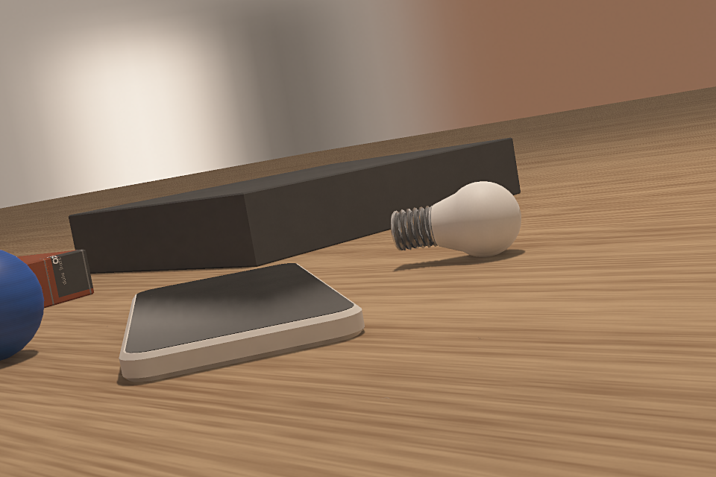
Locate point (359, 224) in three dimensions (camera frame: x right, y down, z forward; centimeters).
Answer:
(0.1, -0.8, 53.5)

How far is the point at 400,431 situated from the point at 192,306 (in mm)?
162

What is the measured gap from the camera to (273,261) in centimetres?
49.1

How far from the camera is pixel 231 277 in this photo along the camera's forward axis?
0.390 meters

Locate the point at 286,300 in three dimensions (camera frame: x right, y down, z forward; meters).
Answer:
(-0.023, 0.020, 0.306)

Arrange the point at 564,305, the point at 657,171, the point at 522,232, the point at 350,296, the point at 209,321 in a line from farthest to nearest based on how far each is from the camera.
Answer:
1. the point at 657,171
2. the point at 522,232
3. the point at 350,296
4. the point at 209,321
5. the point at 564,305

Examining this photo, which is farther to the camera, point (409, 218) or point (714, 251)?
point (409, 218)

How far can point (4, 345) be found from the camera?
1.059 ft

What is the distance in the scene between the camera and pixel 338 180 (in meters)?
0.525

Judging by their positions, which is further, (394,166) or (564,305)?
(394,166)

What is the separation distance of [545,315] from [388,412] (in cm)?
7.9

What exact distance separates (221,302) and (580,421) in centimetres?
17.8

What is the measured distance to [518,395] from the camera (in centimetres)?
19.1

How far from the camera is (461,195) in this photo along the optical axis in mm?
375

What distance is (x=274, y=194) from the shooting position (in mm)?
493

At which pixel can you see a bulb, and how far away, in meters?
(462,222), 0.371 meters

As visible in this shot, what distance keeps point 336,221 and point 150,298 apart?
0.172 m

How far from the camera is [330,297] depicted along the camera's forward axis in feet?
0.979
